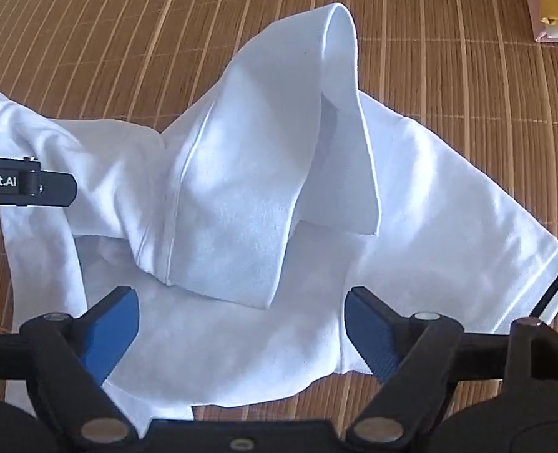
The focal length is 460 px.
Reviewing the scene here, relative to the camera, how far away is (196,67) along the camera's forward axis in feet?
1.117

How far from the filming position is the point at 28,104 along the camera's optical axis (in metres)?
0.383

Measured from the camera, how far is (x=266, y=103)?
25.1 cm

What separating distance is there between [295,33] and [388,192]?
4.03 inches

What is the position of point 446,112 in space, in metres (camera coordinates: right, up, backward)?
(0.108, 0.071, -0.280)

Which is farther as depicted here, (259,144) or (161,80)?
(161,80)

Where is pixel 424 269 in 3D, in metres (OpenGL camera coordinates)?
(0.077, -0.024, -0.240)

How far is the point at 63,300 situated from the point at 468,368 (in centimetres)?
25.8

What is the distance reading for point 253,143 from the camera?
0.251 meters

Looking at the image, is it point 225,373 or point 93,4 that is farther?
point 93,4

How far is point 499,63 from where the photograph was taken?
0.915 feet

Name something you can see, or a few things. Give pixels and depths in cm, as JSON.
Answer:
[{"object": "shirt", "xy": [244, 183], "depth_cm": 24.8}]

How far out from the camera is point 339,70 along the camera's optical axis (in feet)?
0.777

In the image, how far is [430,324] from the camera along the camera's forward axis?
0.097 m

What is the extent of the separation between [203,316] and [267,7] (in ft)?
0.791

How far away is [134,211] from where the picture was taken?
0.901 ft

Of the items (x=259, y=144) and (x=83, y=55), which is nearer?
(x=259, y=144)

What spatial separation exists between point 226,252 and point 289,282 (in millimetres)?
37
